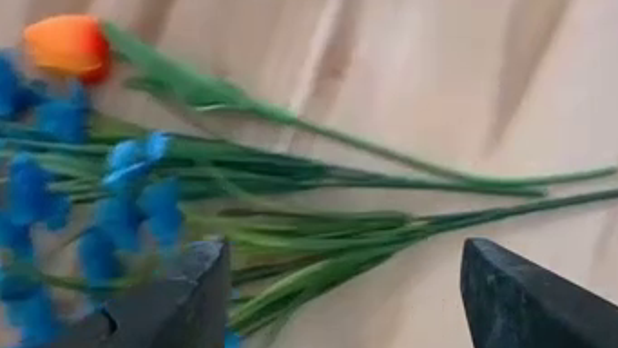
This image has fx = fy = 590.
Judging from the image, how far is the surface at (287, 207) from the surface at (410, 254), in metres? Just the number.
0.072
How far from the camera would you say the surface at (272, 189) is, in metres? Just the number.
0.298
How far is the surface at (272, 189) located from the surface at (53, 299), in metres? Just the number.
0.125
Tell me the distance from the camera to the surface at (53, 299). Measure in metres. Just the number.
0.297
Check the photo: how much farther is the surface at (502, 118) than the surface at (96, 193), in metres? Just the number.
0.047
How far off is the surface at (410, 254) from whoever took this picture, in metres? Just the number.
0.319
